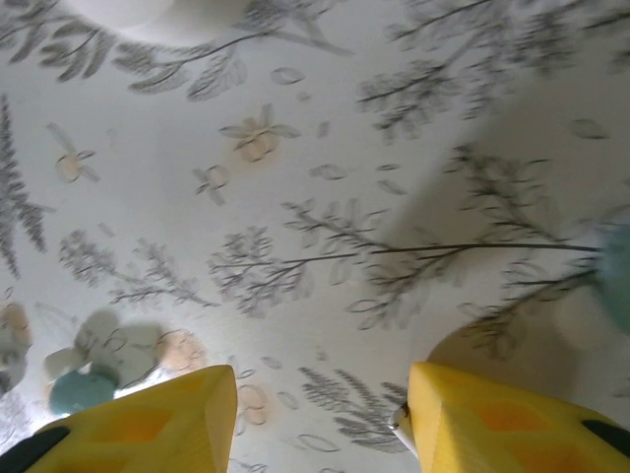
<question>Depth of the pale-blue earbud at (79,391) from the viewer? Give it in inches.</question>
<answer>4.8 inches from the camera.</answer>
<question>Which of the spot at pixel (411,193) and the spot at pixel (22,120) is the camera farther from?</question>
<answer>The spot at pixel (22,120) is deeper.</answer>
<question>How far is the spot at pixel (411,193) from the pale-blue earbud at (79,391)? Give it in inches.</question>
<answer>About 4.8 inches.</answer>
